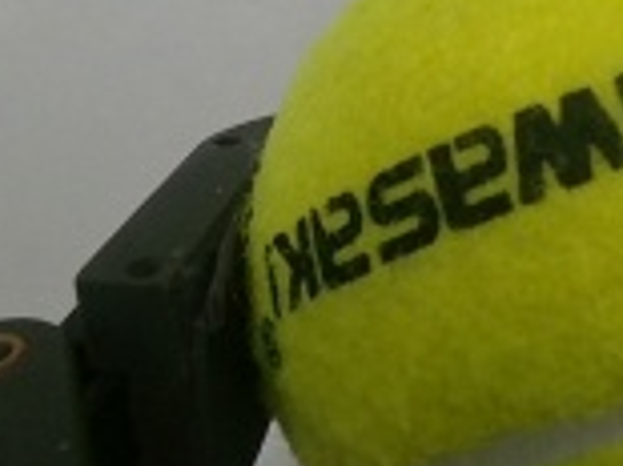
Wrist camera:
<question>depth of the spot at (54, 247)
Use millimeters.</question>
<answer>It's about 184 millimeters away.</answer>
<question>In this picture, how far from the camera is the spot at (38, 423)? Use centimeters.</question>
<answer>Looks like 6.5 centimeters.</answer>
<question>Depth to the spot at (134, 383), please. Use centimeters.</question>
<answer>Maybe 7.5 centimeters.</answer>
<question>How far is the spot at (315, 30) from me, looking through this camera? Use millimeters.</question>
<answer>Looks like 198 millimeters.</answer>
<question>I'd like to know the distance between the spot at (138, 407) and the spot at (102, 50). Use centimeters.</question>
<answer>Roughly 13.3 centimeters in a straight line.</answer>
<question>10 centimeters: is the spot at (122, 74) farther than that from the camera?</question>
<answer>yes</answer>
